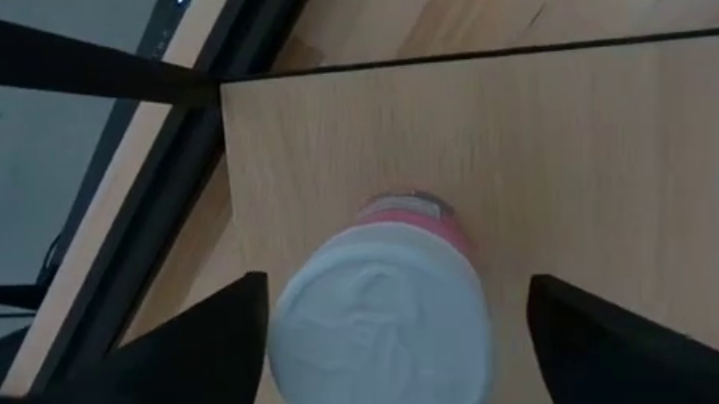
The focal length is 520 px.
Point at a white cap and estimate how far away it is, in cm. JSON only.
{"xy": [380, 335], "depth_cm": 8.2}
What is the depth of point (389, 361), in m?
0.083
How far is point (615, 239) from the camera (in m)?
0.149
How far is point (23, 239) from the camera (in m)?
1.243
